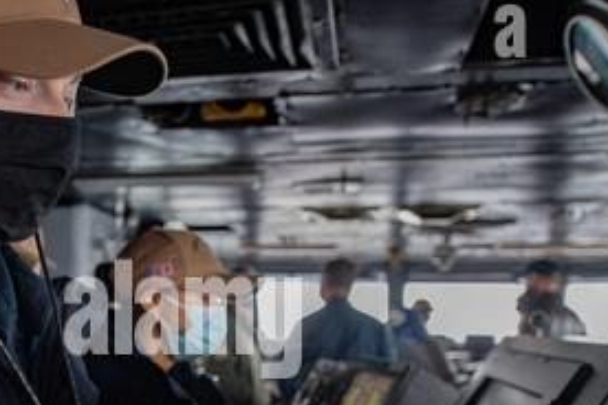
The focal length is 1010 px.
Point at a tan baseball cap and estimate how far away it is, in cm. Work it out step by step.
Pixel: (172, 256)
Opposite edges: (122, 252), (225, 269)
Size in pixels = √((225 − 122)² + (269 − 252)²) = 104 px
True size ≈ 21.4 cm
Depth = focal length × true size / size in pixels = 1010 × 21.4 / 104 = 207.8 cm
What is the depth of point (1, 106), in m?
1.183
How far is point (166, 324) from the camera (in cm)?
196.9
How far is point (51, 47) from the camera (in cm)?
112.3
